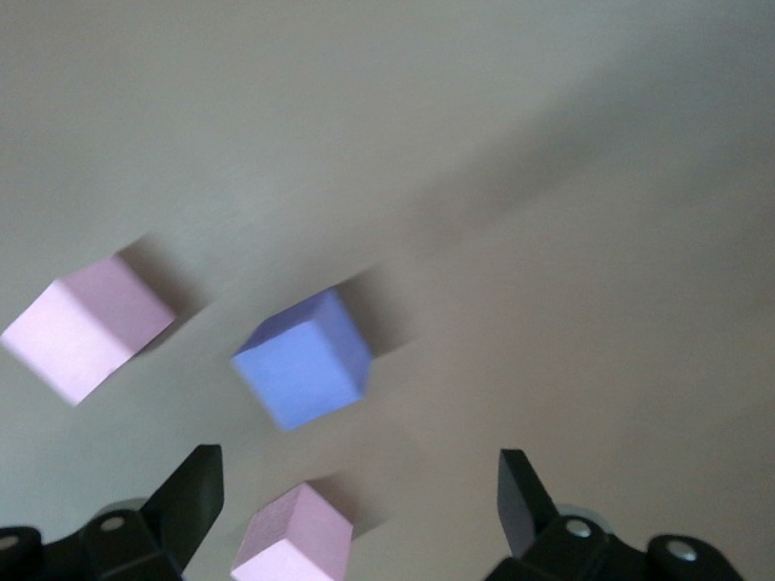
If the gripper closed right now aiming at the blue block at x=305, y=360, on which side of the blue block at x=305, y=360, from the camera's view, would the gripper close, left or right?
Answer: right
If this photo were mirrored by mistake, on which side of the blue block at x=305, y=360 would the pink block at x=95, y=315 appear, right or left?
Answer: right
